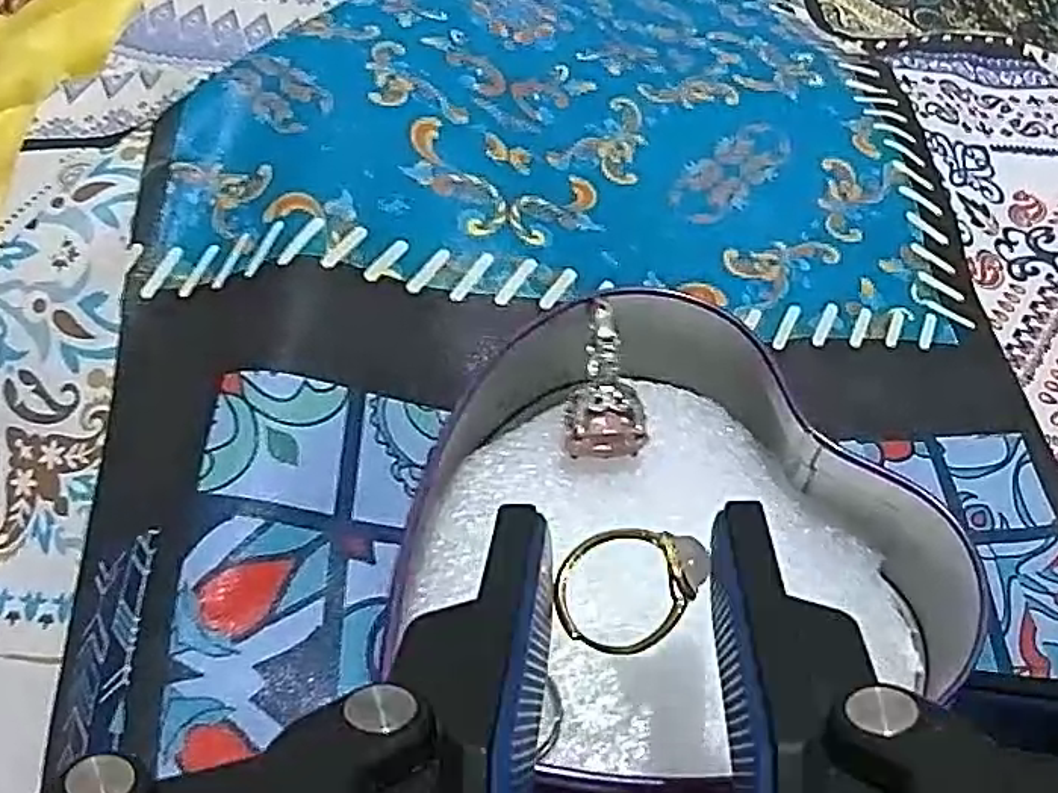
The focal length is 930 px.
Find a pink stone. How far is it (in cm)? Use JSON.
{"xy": [607, 404], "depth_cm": 16.9}
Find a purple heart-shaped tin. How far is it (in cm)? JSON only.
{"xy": [937, 537], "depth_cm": 15.2}
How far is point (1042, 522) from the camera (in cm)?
20.0
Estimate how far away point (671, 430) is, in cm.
17.5
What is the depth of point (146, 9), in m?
0.404
